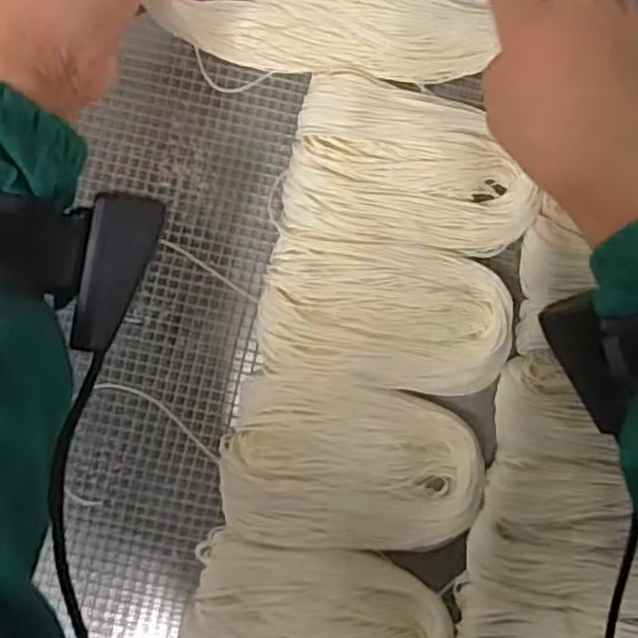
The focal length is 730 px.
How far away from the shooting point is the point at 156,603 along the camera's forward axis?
447 mm

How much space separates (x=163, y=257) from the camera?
434 millimetres

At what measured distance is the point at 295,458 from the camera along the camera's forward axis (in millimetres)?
425

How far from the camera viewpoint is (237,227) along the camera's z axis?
438 millimetres

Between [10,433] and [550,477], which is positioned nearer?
[10,433]

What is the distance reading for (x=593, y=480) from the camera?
40.5cm

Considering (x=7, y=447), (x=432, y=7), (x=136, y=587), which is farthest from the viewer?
(x=136, y=587)

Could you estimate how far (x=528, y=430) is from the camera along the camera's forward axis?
41.1cm

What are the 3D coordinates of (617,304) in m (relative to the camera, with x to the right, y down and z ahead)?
(0.135, -0.006, 0.316)

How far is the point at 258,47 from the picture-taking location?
416 mm

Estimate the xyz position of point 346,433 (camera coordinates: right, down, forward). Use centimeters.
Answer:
(1.8, 6.3, 42.3)

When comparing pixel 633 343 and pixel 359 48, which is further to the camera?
pixel 359 48

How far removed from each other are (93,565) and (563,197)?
12.97 inches

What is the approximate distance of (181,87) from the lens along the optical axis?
0.431 meters

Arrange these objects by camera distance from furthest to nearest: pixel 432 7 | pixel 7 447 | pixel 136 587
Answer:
pixel 136 587
pixel 432 7
pixel 7 447

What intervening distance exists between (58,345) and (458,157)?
8.95 inches

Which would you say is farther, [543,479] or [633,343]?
[543,479]

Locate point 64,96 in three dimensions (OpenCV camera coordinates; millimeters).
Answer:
(-106, -95, 316)

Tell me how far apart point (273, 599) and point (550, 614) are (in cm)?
15.4

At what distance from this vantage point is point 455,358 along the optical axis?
0.413 metres

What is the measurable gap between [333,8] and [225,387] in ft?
0.751

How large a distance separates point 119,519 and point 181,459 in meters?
0.047

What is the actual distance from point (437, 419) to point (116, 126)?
252mm
